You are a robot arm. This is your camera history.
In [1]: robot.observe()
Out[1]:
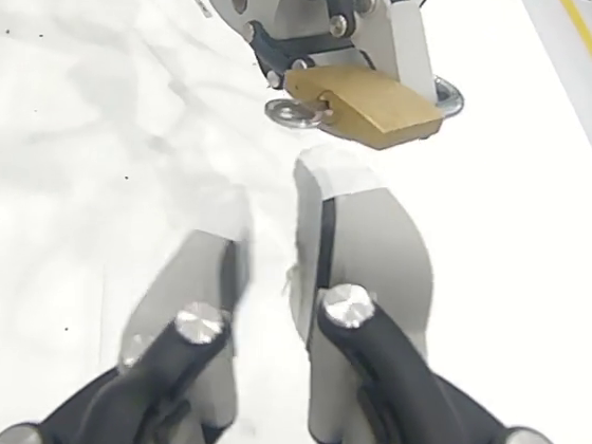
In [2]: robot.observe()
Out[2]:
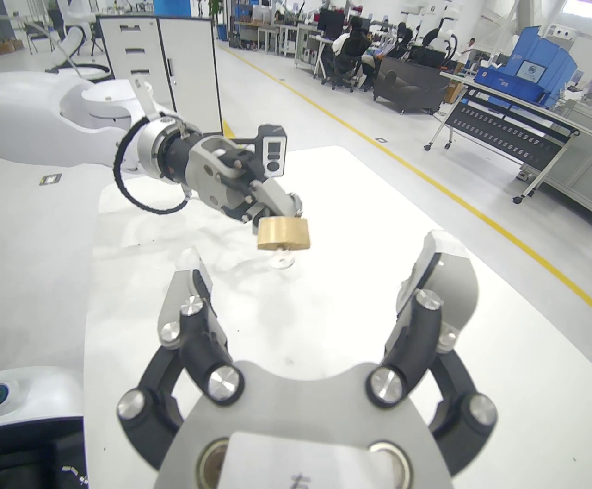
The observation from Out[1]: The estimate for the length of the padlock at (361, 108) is 0.053 m.
